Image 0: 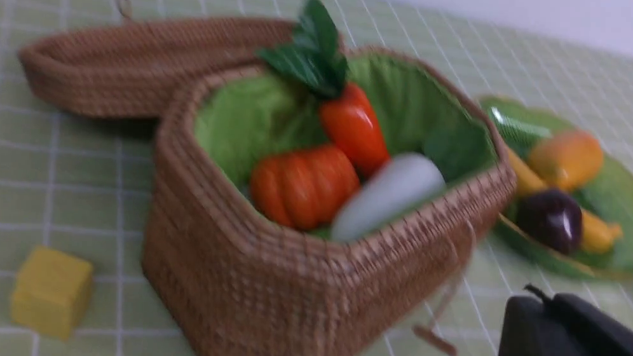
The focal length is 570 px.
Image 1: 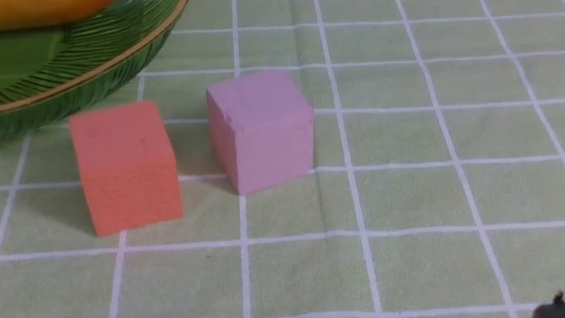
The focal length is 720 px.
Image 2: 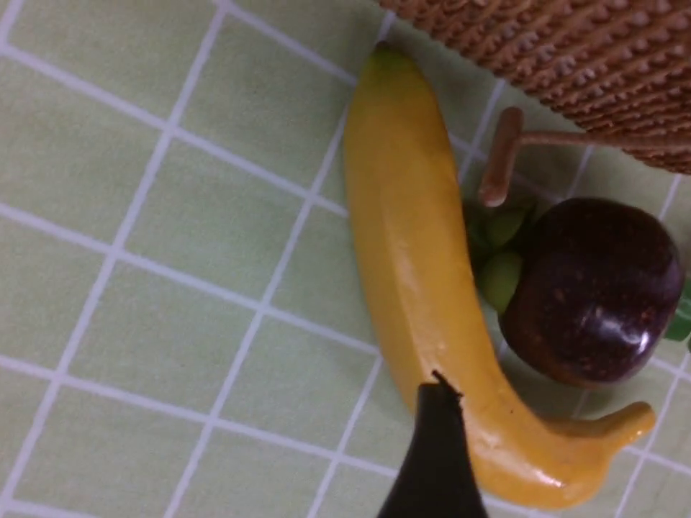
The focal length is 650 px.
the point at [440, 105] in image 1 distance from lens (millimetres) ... 351
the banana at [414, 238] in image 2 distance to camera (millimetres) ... 187
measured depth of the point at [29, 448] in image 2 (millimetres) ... 186
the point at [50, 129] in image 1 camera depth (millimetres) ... 341
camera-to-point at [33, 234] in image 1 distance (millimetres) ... 292
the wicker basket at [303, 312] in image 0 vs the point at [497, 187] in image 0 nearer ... wicker basket at [303, 312] in image 0
